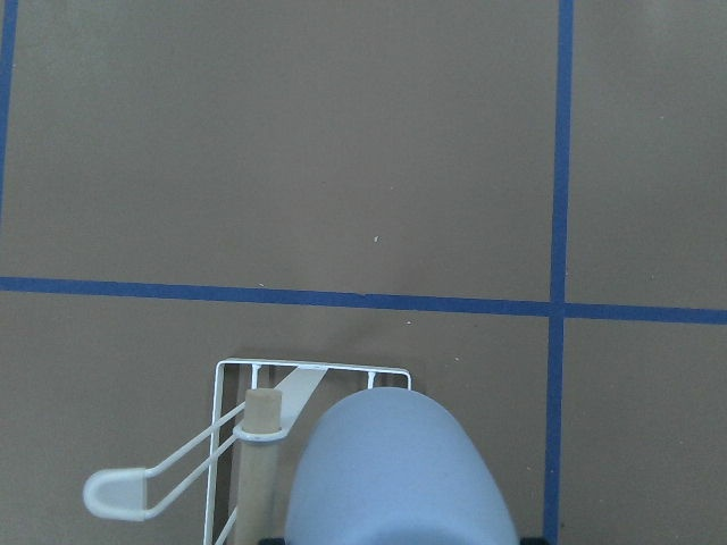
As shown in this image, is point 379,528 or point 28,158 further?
point 28,158

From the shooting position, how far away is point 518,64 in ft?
1.201

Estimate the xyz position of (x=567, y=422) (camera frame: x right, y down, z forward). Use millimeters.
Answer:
(138, 100, 357)

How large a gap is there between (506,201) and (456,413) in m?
0.150

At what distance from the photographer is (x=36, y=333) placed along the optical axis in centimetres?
37.8

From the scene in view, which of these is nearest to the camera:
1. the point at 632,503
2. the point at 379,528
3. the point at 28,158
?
the point at 379,528

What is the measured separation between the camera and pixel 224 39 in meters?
0.378

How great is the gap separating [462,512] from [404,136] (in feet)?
0.933

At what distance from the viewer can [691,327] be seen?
35.5 cm

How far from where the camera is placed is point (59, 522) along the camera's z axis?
0.372 meters

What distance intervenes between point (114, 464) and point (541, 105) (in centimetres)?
39.0

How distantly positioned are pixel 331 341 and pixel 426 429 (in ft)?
0.687

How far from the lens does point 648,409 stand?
0.354 metres

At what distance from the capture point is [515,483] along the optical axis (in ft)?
1.170

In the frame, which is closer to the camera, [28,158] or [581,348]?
[581,348]

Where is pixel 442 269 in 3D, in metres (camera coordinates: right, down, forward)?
(0.055, -0.003, 0.364)

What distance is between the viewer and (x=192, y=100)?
377mm

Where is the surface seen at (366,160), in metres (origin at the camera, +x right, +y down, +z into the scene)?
(0.002, -0.080, 0.369)

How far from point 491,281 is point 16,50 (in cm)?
38.3

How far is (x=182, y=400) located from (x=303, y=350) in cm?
9.3

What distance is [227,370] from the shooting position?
369mm

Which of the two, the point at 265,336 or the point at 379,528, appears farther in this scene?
the point at 265,336

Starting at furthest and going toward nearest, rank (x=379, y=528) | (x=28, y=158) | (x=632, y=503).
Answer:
(x=28, y=158), (x=632, y=503), (x=379, y=528)
